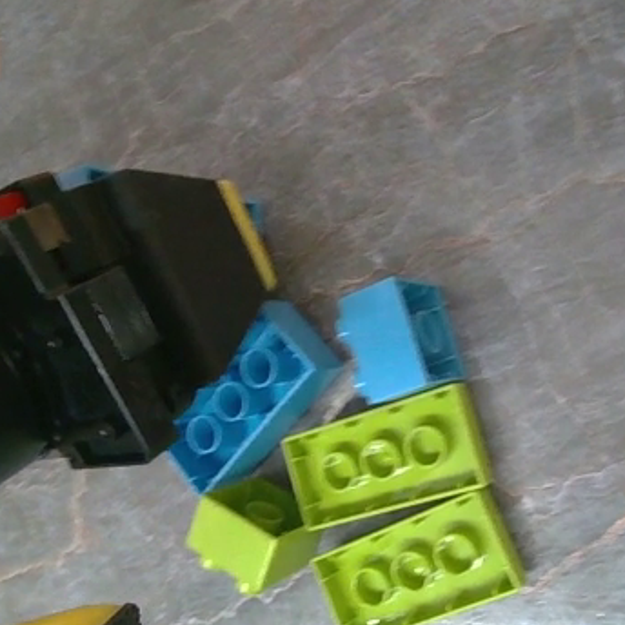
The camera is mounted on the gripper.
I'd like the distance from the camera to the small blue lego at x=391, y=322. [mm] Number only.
198
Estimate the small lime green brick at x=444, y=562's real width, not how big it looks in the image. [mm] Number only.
32
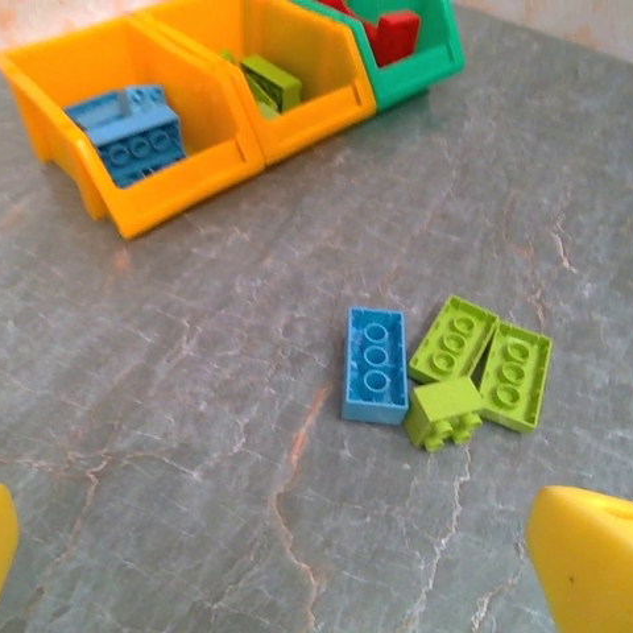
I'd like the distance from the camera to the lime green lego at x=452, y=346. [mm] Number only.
307
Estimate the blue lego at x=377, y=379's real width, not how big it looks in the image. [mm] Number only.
32
